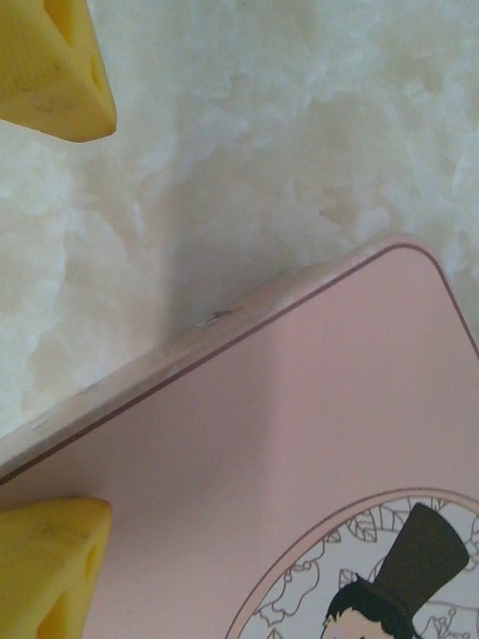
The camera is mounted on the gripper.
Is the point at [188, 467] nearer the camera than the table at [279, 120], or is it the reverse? The point at [188, 467].
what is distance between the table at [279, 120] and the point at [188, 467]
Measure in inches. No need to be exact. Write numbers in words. Seven inches.
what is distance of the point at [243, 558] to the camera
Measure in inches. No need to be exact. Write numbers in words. Four inches.
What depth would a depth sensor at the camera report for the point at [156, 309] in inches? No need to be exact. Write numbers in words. Seven inches.
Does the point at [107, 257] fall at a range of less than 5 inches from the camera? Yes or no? No.
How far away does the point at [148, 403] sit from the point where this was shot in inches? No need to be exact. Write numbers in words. Four inches.
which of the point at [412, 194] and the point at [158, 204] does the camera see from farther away The point at [412, 194].
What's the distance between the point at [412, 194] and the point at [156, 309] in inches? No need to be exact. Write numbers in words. Six inches.
